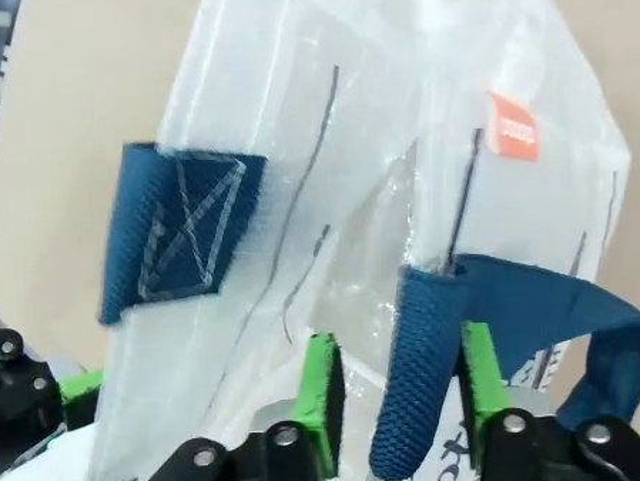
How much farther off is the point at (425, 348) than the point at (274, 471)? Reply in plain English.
I'd say 3.0 centimeters.
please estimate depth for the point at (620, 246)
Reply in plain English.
It's roughly 31.2 centimeters from the lens.
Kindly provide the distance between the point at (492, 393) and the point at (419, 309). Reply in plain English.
About 2.7 centimeters.
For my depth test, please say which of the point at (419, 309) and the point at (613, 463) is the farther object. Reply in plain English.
The point at (419, 309).
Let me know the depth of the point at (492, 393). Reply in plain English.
11.3 centimeters.
